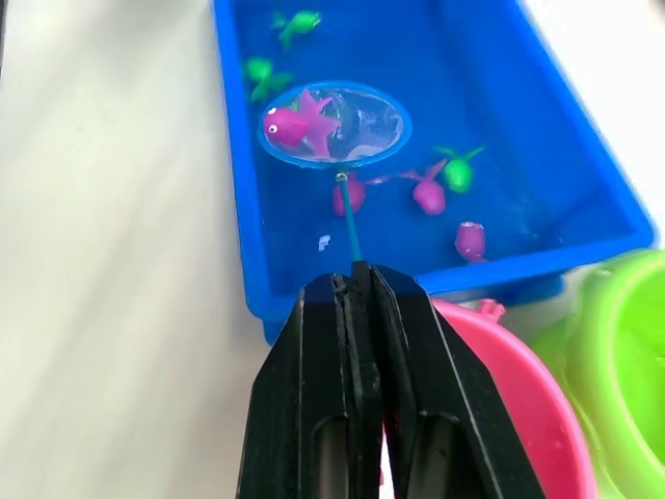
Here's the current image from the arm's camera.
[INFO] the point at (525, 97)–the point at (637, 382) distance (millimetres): 179
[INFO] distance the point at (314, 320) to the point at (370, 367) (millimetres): 12
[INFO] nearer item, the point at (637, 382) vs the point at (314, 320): point at (314, 320)
